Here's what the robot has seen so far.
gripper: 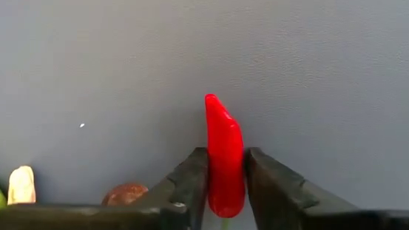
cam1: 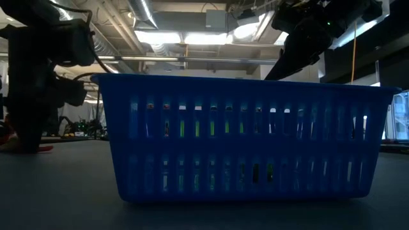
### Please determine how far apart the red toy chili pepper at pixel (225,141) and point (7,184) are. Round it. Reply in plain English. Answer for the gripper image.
11 centimeters

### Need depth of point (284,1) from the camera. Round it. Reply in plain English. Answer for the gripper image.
About 9 centimeters.

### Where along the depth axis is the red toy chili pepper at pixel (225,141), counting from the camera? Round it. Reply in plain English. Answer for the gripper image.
Around 9 centimeters.

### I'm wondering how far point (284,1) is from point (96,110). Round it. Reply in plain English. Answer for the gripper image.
The distance is about 9 centimeters.

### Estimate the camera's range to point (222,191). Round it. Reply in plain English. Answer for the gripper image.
I'd say 10 centimeters.

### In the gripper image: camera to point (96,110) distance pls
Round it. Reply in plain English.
11 centimeters, roughly.

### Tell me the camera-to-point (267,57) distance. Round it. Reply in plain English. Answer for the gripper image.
About 10 centimeters from the camera.

